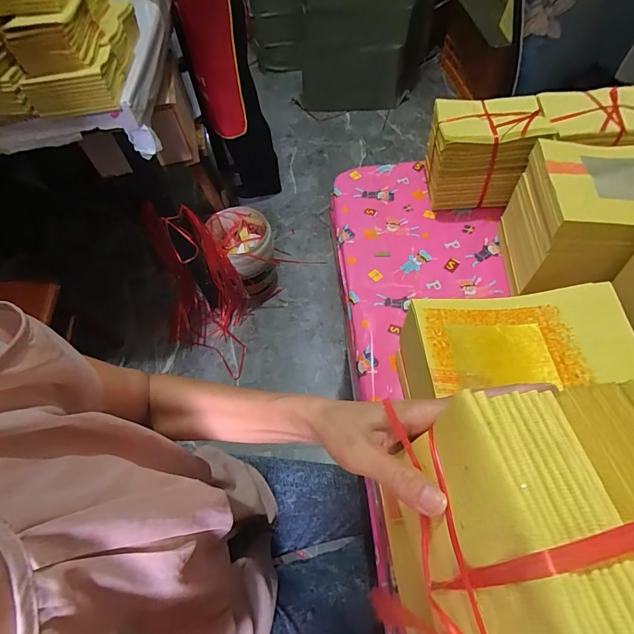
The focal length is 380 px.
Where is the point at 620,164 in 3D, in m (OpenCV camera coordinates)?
(0.401, -0.202, 0.497)

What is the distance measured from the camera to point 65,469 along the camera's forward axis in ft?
0.73

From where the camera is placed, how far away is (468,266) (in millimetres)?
610

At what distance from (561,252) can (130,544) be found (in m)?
0.54

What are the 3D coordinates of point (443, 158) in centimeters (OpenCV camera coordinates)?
(20.1, -25.0, 59.5)

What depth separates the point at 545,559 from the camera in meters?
0.16

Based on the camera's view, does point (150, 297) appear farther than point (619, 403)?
Yes

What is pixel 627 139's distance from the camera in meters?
0.55

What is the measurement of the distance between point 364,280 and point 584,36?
3.460 feet

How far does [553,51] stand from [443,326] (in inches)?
44.82

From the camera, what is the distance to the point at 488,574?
0.18m

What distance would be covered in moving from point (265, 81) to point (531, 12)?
1547mm

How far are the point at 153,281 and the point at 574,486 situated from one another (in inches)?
66.18

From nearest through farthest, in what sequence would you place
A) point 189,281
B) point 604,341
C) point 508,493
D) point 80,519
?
1. point 508,493
2. point 80,519
3. point 604,341
4. point 189,281

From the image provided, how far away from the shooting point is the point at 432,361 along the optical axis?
398mm

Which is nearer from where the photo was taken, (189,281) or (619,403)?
(619,403)

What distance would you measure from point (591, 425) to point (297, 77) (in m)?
2.62

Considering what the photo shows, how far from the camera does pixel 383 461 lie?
0.23 meters

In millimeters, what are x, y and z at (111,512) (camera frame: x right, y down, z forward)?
(-120, 114, 221)

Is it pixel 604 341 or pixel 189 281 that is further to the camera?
pixel 189 281

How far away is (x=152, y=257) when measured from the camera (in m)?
1.61

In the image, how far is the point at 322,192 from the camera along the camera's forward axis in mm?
1763

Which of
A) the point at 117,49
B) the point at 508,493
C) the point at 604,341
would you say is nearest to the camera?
the point at 508,493
